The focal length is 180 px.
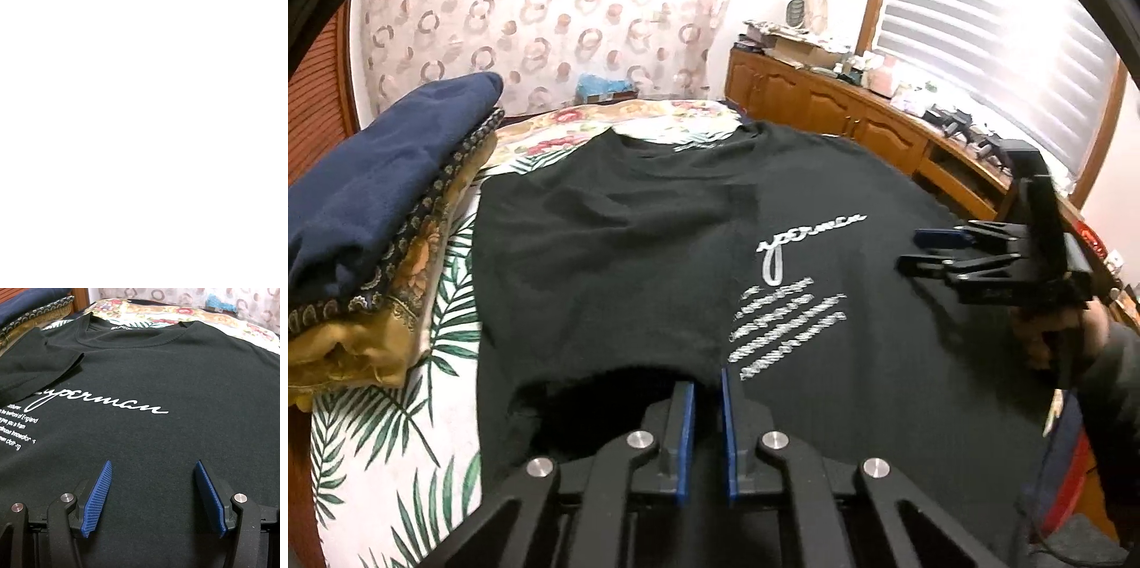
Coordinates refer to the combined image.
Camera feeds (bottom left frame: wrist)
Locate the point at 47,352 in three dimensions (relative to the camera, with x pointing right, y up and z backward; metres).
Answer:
(-0.143, 0.112, -0.229)

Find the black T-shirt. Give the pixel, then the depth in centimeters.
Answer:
[158, 376], 18.2 centimeters

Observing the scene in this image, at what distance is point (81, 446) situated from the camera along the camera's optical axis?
0.138 meters

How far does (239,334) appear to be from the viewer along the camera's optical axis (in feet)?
2.762

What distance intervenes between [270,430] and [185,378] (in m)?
0.102

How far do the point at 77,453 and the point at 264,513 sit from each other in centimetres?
13.1

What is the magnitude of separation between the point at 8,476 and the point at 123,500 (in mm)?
105

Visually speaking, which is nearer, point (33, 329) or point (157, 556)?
point (157, 556)

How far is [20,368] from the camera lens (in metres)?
0.207

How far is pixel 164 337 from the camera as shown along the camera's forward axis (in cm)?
22.5

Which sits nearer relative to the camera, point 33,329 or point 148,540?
point 148,540

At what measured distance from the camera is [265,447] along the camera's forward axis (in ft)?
0.410

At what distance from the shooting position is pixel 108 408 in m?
0.160

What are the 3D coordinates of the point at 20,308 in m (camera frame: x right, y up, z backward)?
(-0.250, 0.234, -0.239)

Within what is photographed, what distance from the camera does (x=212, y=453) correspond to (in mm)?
128

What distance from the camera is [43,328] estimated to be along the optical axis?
32.9 cm

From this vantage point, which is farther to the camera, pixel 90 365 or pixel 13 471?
pixel 90 365

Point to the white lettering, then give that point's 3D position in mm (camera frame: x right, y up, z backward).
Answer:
(105, 402), at (-33, 24, -166)

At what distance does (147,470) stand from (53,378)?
0.498 ft
